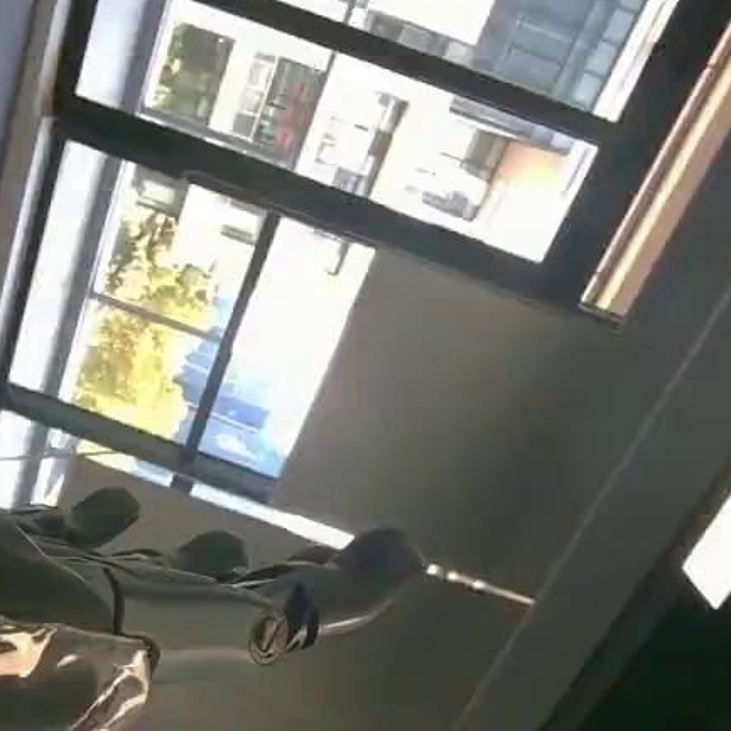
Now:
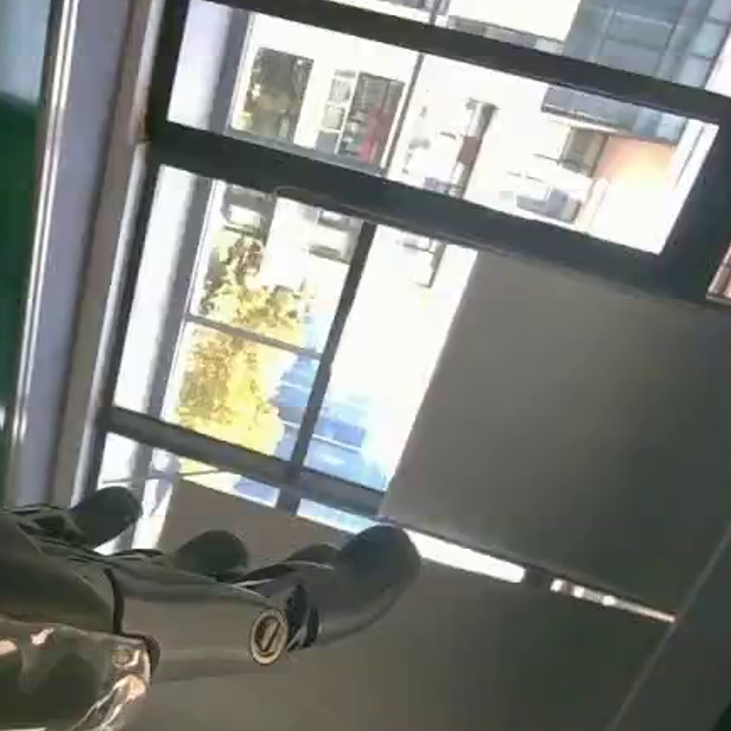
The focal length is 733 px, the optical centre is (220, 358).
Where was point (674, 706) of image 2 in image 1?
[527, 682]
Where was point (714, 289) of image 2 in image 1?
[587, 299]
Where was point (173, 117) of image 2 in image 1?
[82, 91]
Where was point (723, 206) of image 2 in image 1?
[599, 223]
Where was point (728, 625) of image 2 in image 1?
[578, 609]
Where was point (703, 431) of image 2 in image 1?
[568, 430]
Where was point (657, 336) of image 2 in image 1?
[534, 340]
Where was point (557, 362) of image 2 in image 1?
[443, 359]
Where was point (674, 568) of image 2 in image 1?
[535, 556]
